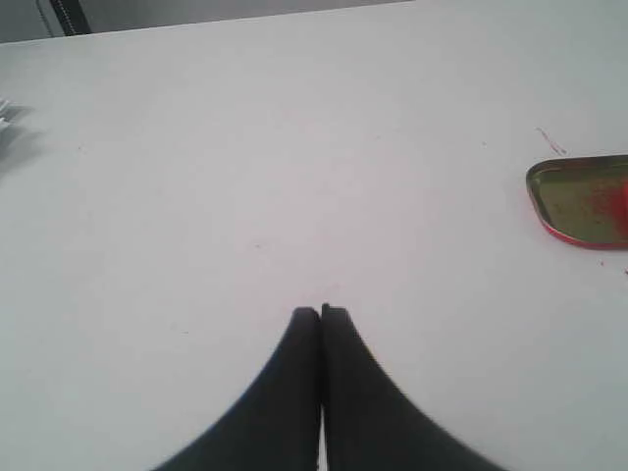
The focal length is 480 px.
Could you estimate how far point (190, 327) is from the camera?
0.950 feet

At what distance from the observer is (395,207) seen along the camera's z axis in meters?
0.353

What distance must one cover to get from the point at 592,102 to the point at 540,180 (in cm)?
13.5

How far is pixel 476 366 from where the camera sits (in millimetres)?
252

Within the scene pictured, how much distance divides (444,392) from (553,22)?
50.7 centimetres

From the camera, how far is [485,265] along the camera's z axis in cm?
30.3

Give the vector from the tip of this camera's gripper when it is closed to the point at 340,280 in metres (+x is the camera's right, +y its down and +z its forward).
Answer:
(0.015, 0.010, 0.186)

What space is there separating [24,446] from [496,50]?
53.9 centimetres

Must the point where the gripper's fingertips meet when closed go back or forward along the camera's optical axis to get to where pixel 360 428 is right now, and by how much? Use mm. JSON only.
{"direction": "back", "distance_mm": 51}

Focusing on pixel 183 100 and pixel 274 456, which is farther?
pixel 183 100

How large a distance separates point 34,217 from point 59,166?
0.072m

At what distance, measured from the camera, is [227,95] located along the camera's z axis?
521 millimetres

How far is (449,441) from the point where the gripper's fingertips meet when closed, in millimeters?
56

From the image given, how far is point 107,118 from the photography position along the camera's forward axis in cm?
50.5

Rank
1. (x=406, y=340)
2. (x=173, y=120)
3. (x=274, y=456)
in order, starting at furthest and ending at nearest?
(x=173, y=120) → (x=406, y=340) → (x=274, y=456)

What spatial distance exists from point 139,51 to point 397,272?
512 mm

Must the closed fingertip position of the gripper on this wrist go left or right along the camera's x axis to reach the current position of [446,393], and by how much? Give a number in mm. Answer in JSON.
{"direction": "right", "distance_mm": 65}

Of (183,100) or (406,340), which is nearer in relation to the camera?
(406,340)

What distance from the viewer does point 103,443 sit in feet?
0.793

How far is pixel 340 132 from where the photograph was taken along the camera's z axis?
1.441 feet

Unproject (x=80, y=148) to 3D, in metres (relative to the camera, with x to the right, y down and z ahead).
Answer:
(-0.220, -0.061, 0.461)

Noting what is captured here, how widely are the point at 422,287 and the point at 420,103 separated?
0.755 ft

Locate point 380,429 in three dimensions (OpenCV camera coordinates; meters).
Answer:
(0.009, 0.030, 0.068)

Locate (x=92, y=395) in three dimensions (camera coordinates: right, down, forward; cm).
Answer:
(-11.8, 9.8, 26.1)

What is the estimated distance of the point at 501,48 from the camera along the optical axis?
1.755 feet

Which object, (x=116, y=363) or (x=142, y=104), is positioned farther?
(x=142, y=104)

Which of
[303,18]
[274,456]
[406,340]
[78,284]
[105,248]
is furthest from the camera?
[303,18]
